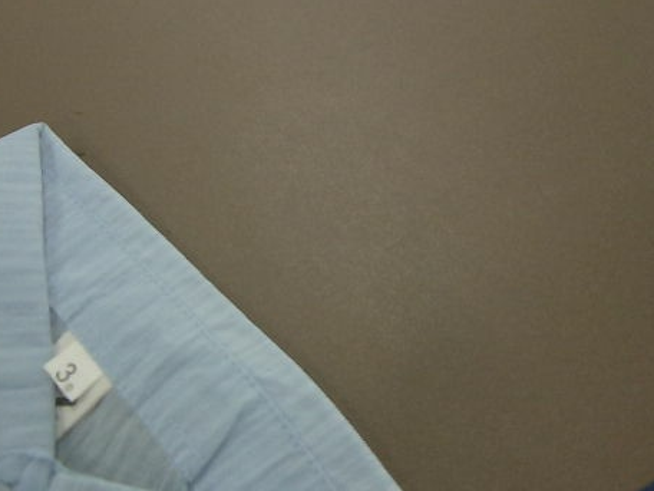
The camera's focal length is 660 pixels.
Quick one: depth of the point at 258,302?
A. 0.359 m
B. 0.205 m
B. 0.205 m
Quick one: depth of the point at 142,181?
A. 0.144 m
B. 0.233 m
B. 0.233 m
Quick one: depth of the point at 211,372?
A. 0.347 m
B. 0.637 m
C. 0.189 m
C. 0.189 m
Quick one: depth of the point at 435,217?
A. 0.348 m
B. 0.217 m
B. 0.217 m
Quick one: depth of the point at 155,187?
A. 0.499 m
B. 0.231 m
B. 0.231 m
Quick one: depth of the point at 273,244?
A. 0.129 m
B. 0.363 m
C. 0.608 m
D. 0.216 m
D. 0.216 m
